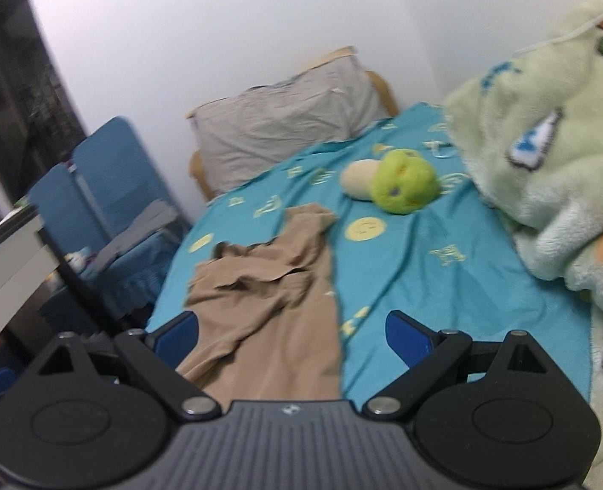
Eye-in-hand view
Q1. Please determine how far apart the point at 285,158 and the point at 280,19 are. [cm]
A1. 60.0 cm

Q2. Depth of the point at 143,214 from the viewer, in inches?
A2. 49.7 in

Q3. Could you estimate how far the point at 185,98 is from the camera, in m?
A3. 1.144 m

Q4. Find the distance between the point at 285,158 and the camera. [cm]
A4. 103.3 cm

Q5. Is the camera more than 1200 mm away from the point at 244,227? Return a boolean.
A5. False

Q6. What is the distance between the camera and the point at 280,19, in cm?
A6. 101.5 cm

